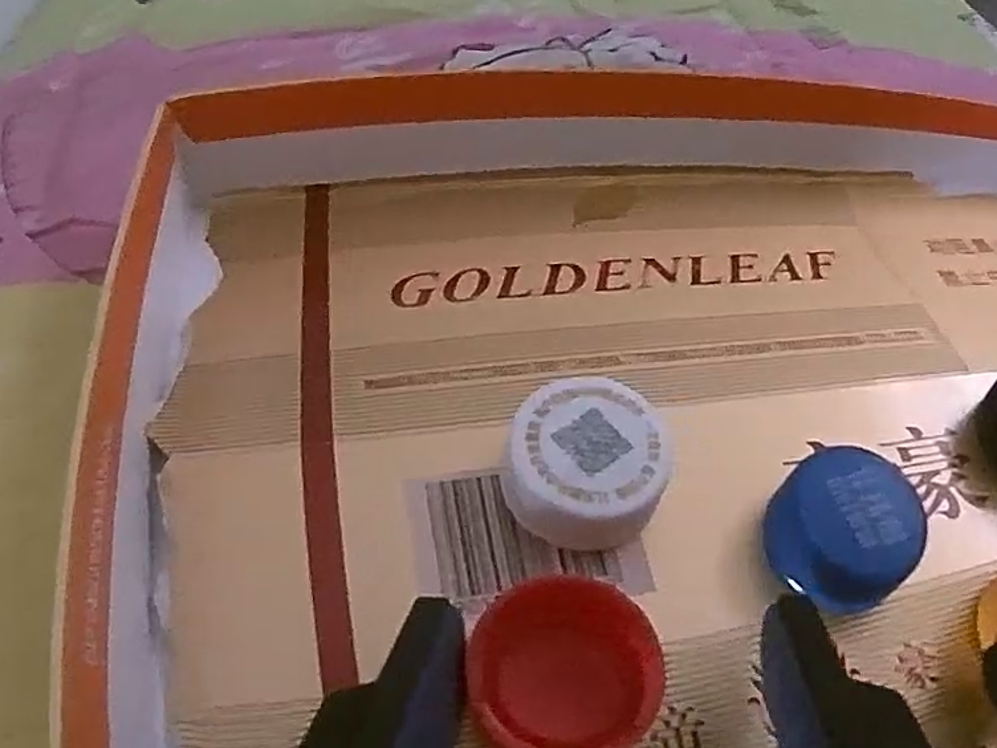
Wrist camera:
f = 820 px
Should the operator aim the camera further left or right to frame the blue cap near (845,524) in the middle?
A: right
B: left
A
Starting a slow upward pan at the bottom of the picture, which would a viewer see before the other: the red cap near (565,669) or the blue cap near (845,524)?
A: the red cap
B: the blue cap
A
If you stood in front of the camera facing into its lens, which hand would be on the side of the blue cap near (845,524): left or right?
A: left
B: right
A
